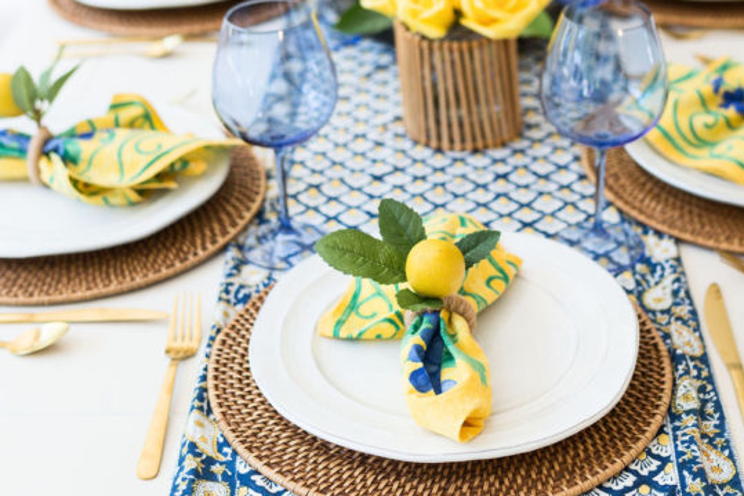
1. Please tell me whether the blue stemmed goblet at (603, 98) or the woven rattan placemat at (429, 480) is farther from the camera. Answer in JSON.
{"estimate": "blue stemmed goblet"}
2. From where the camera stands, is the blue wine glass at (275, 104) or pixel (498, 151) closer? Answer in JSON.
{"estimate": "blue wine glass at (275, 104)"}
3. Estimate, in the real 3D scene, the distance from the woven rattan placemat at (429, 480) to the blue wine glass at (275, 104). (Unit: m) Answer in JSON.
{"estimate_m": 0.36}
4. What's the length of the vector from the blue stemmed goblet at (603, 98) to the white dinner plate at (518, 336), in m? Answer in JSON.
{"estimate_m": 0.24}
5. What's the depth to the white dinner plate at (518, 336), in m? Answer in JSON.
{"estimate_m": 1.49}
